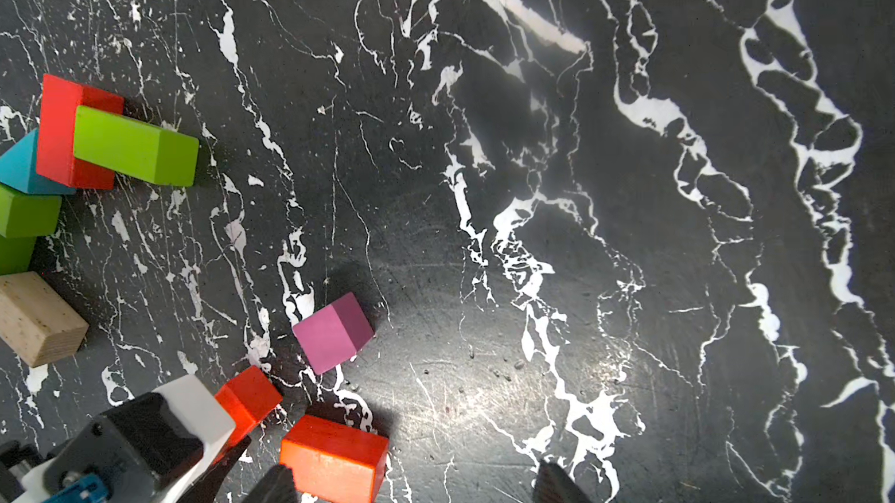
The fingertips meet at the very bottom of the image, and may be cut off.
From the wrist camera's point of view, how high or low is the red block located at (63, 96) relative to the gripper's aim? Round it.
7 centimetres up
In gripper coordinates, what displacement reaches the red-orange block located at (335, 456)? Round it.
5 centimetres left, then 10 centimetres down, then 9 centimetres forward
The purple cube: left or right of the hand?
left
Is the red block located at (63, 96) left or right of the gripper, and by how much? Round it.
22 centimetres left
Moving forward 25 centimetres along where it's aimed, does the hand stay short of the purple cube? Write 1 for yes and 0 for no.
0
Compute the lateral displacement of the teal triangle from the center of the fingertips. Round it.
26 centimetres left
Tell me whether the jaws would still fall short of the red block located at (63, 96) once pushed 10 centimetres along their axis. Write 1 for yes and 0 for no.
1
